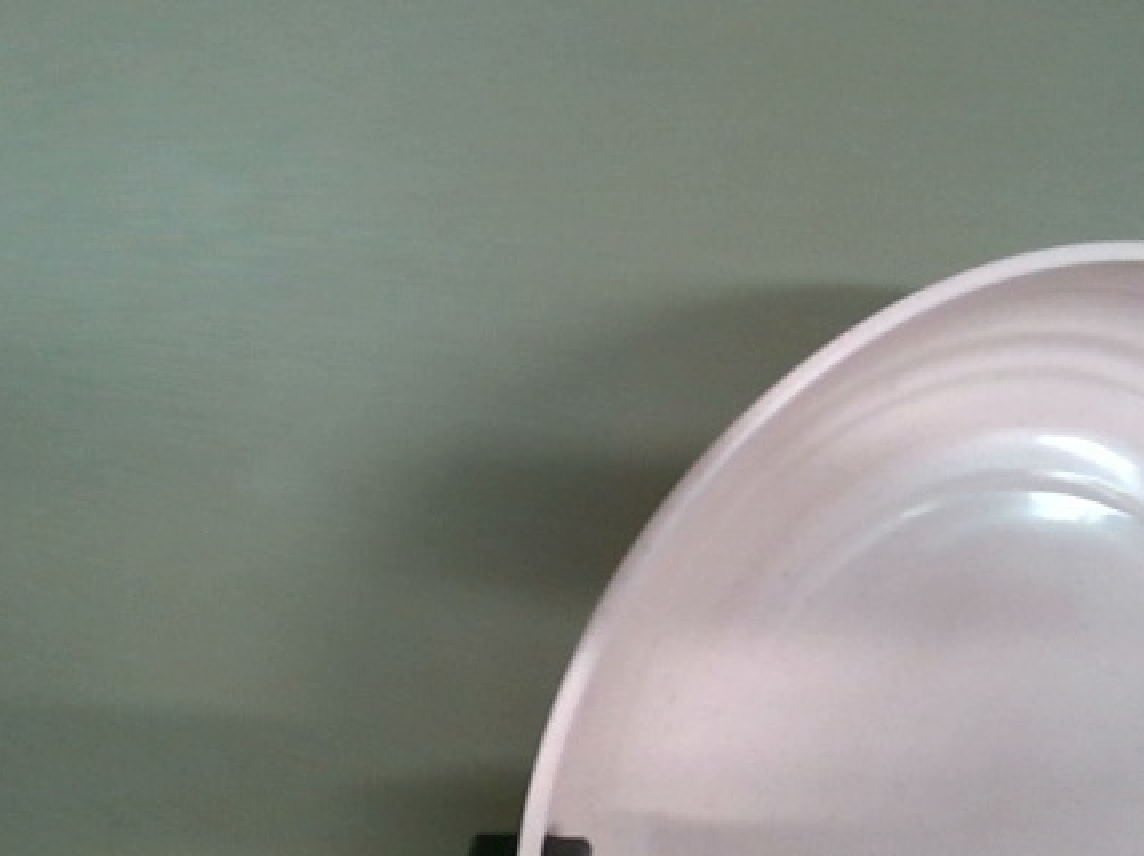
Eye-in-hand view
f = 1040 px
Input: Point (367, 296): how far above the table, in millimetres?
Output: 0
